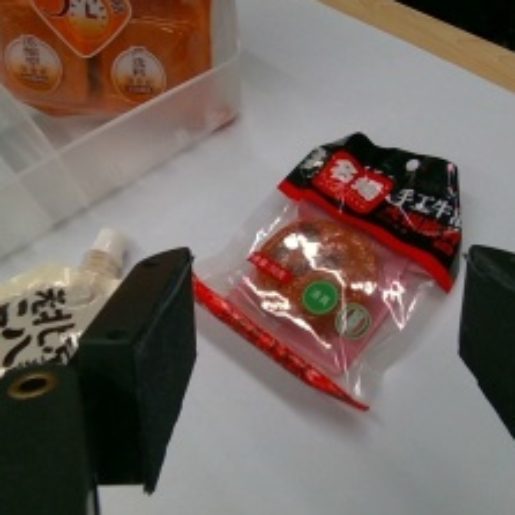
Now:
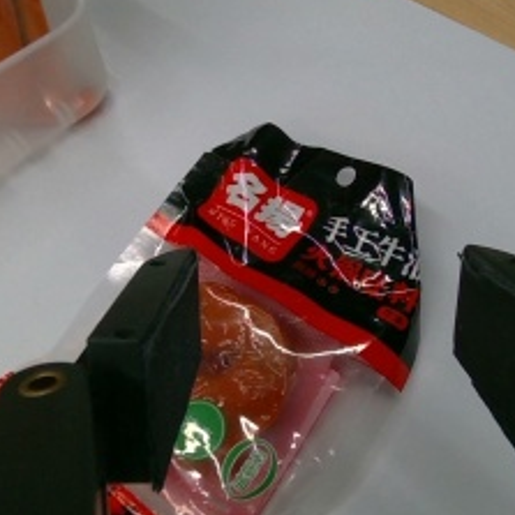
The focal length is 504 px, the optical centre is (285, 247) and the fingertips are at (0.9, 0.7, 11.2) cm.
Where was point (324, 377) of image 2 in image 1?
[399, 277]
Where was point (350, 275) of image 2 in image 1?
[415, 222]
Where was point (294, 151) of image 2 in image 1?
[376, 150]
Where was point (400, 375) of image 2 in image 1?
[448, 283]
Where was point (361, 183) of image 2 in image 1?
[423, 169]
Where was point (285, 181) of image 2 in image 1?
[370, 167]
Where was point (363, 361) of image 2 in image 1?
[425, 271]
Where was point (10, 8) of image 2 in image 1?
[193, 49]
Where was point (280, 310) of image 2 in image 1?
[370, 239]
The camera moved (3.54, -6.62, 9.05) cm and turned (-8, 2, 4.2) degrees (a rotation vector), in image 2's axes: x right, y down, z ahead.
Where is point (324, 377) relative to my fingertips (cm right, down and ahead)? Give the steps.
Match in image 1: (399, 277)
Lens distortion: small
With the camera's turn undone = (399, 277) rotated by (8, -2, -4.2) degrees = (380, 199)
Parallax in y = 199 - 377 = -178 px
Pixels from centre = 199 - 247 = -48 px
Depth = (focal length × move down - pixels from centre × move ahead) / parallax = (504 × (-6.62) - (-48) × 9.05) / (-178) = (-3336.48 - (-434.4)) / (-178) = -2902.08 / (-178) = 16.3 cm
Right of the camera = (x - centre x) × depth / focal length = (324 - 285) × 16.3 / 504 = 1.3 cm
Down from the camera = (y - centre y) × depth / focal length = (377 - 247) × 16.3 / 504 = 4.2 cm
Offset = (right, down, depth) - fingertips = (1.3, 4.2, 16.3) - (0.9, 0.7, 11.2) = (0.4, 3.5, 5.1) cm
Would the fingertips close on that exact spot? no
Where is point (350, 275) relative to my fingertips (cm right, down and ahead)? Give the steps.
Match in image 1: (415, 222)
Lens distortion: small
With the camera's turn undone = (415, 222) rotated by (8, -2, -4.2) degrees = (394, 142)
Parallax in y = 142 - 275 = -133 px
Pixels from centre = 142 - 247 = -105 px
Depth = (focal length × move down - pixels from centre × move ahead) / parallax = (504 × (-6.62) - (-105) × 9.05) / (-133) = (-3336.48 - (-950.25)) / (-133) = -2386.23 / (-133) = 17.9 cm
Right of the camera = (x - centre x) × depth / focal length = (350 - 285) × 17.9 / 504 = 2.3 cm
Down from the camera = (y - centre y) × depth / focal length = (275 - 247) × 17.9 / 504 = 1.0 cm
Offset = (right, down, depth) - fingertips = (2.3, 1.0, 17.9) - (0.9, 0.7, 11.2) = (1.4, 0.3, 6.7) cm
Would the fingertips close on that exact spot? no
